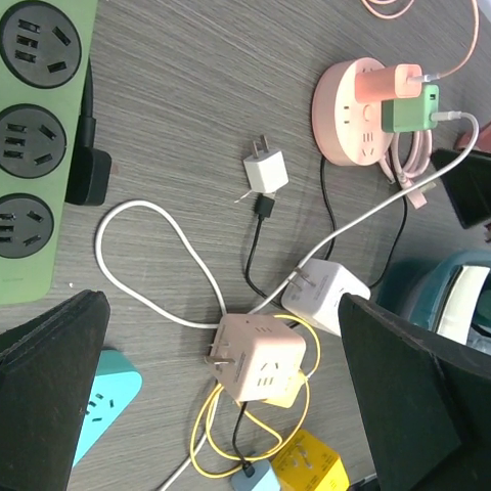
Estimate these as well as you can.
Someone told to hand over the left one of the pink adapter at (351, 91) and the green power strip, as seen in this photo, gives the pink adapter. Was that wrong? yes
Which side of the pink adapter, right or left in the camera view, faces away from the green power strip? right
